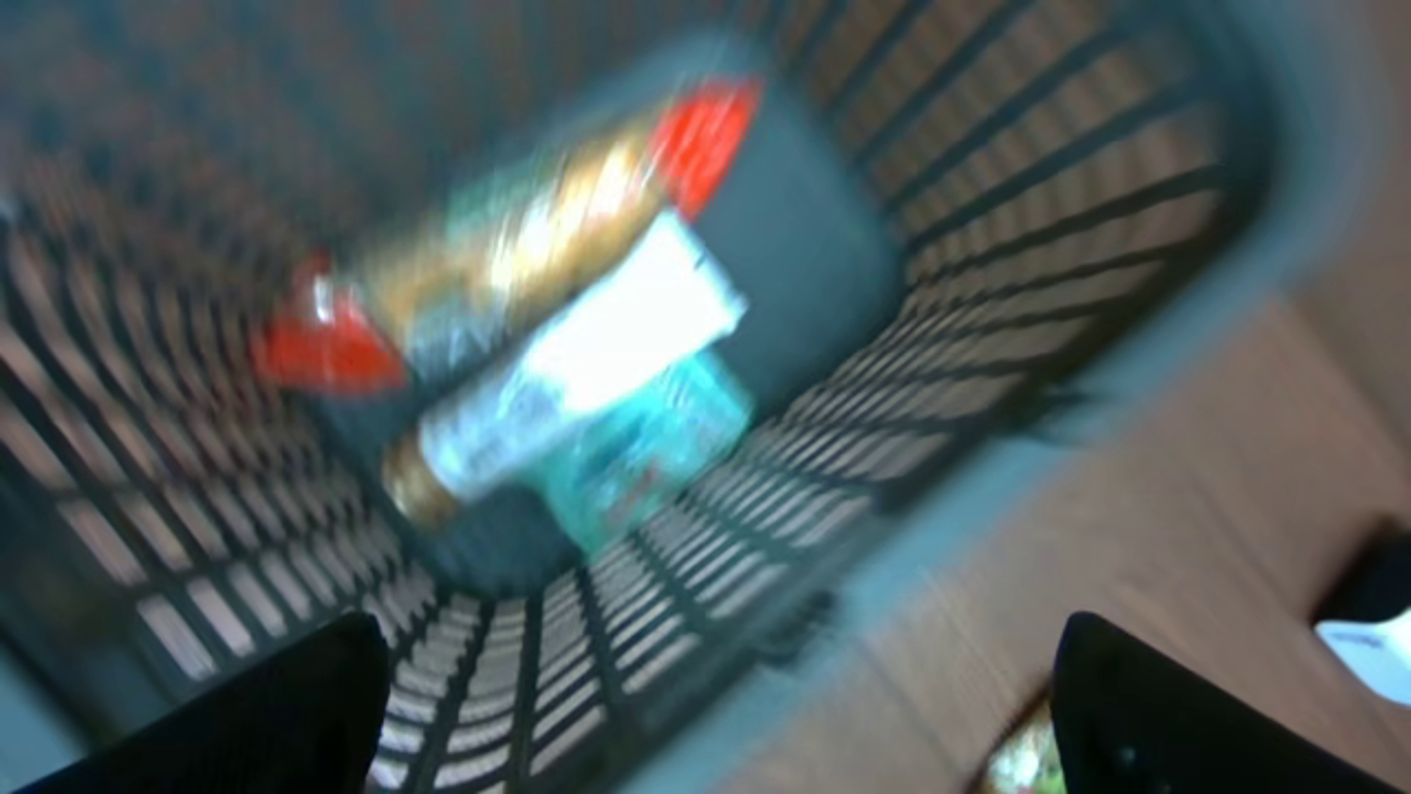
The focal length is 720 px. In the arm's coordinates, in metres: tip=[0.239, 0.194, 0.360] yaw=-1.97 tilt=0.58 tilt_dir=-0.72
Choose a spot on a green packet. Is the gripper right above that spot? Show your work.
Green packet: pixel (614, 473)
Spot straight below the gripper: (591, 505)
Gap right in the image ≈ 0.012 m
Gap up in the image ≈ 0.019 m
Image right, in the arm's axes = (cos(yaw), sin(yaw)) = (cos(-1.97), sin(-1.97)) = (-0.389, -0.921)
Image up, in the arm's axes = (-sin(yaw), cos(yaw)) = (0.921, -0.389)
Move = gap right × image right + gap up × image up = 0.012 × (-0.389, -0.921) + 0.019 × (0.921, -0.389) = (0.013, -0.018) m
Goal = tip + move = (0.239, 0.194) + (0.013, -0.018) = (0.252, 0.176) m
Length of the move = √(0.013² + (-0.018)²) = 0.022 m
Lined up (within 0.02 m)? 0.022 ≥ 0.02, so no
